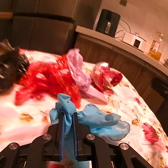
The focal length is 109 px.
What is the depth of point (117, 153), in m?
0.062
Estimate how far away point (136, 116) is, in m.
0.250
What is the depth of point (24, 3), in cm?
75.7
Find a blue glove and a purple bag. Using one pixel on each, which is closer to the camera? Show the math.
Blue glove: at (98, 120), depth: about 11.6 cm
Purple bag: at (79, 70), depth: about 21.7 cm
Compare the depths: 11.6 < 21.7
Answer: blue glove
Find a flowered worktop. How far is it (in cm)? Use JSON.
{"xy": [20, 118], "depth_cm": 15.8}
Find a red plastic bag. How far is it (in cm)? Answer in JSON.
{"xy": [48, 81], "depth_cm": 20.8}
